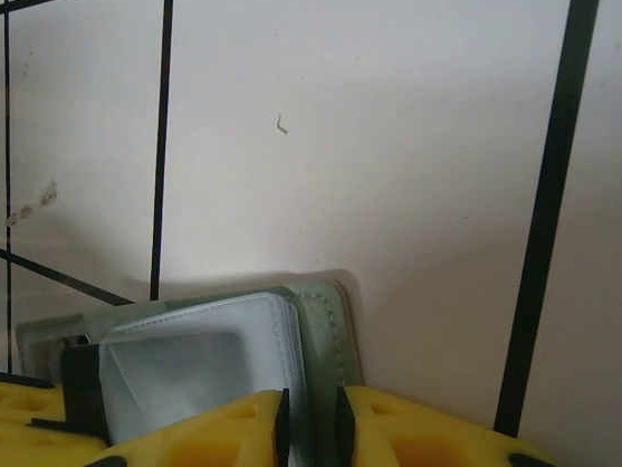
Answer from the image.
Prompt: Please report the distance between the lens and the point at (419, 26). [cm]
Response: 8.3

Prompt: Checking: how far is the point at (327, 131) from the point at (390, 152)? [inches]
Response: 0.6

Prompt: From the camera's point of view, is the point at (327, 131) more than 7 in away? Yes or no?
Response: No

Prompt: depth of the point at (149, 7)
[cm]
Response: 12.6

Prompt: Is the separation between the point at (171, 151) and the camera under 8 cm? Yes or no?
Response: No

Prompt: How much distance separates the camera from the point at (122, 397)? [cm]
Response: 11.3

